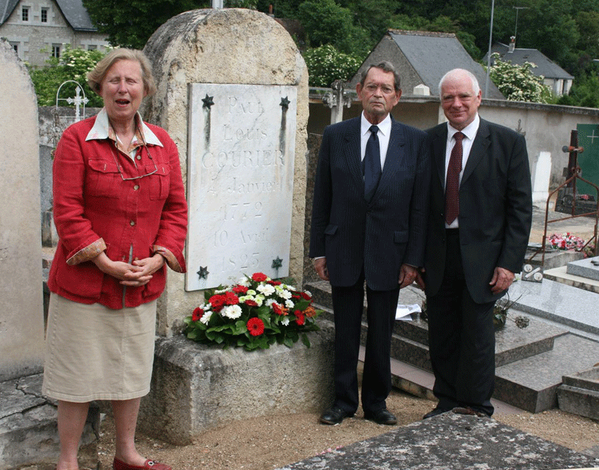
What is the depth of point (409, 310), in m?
5.355
